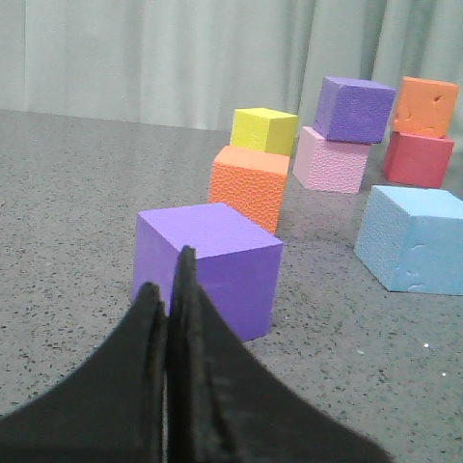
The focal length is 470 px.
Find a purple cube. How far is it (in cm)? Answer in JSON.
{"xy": [238, 255], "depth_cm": 23.8}
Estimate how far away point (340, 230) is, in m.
0.432
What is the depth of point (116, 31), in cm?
72.6
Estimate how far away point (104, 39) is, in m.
0.729
